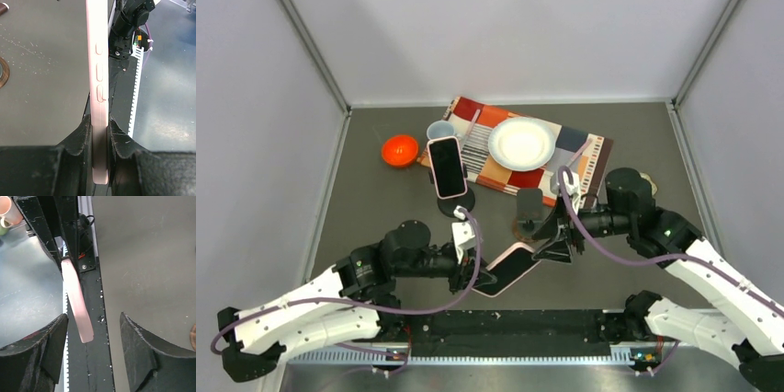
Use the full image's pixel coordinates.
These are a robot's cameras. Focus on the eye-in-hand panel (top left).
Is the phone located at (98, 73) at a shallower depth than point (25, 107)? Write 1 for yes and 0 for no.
1

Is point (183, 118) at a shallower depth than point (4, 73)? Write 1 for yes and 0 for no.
0

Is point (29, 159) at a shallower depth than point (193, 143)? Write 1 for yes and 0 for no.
1

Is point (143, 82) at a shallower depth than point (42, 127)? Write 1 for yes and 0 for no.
0

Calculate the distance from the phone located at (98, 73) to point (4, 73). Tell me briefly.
Best guess: 319 millimeters.

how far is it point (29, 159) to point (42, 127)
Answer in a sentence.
That's roughly 328 millimeters.

